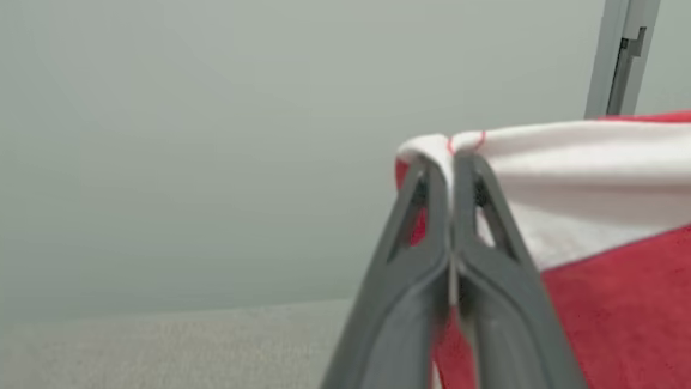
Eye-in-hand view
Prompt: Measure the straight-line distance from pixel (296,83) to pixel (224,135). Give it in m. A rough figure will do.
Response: 0.08 metres

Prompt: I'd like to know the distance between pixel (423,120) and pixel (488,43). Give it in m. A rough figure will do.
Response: 0.10 metres

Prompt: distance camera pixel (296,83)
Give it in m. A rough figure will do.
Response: 0.53 metres

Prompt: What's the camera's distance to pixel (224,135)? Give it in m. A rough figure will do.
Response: 0.55 metres

